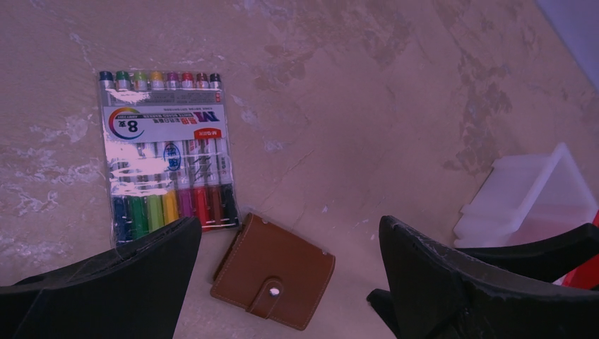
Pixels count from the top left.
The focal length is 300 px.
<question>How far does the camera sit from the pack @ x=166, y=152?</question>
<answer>~0.251 m</answer>
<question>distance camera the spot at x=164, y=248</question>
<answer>~0.109 m</answer>
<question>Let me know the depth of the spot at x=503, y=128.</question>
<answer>~0.449 m</answer>
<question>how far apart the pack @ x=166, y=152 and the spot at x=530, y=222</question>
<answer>~0.506 m</answer>
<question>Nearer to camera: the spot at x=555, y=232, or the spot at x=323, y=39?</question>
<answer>the spot at x=323, y=39</answer>
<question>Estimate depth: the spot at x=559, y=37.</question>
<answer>~0.509 m</answer>
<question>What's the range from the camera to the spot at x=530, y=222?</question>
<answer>~0.452 m</answer>
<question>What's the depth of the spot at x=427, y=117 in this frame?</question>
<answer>~0.387 m</answer>
